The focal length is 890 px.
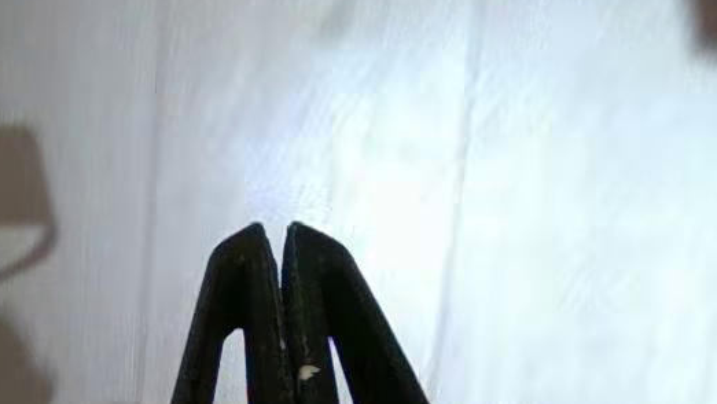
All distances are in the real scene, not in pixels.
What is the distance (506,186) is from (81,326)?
300 mm

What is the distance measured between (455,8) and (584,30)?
0.089 metres

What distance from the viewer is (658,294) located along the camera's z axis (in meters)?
0.657

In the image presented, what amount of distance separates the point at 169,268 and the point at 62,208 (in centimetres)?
8.1

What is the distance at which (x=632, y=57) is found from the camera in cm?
63.3

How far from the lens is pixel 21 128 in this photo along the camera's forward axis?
545 mm

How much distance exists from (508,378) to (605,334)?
0.074m

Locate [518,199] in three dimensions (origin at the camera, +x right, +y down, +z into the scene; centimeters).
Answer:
(10.5, 0.0, 62.6)

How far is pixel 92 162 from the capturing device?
55.7 cm

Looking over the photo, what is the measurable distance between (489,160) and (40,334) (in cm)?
32.2

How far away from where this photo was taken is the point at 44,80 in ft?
1.787

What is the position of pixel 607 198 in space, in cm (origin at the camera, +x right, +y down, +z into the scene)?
(16.6, -0.1, 64.0)

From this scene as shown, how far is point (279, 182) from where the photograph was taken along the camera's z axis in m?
0.587

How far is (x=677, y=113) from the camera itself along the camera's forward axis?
0.645 m

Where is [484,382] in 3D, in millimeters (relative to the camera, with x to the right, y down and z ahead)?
(86, 127, 634)

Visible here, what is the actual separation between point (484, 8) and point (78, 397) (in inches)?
14.57

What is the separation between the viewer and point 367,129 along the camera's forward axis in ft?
1.954

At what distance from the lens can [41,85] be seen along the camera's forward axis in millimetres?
545
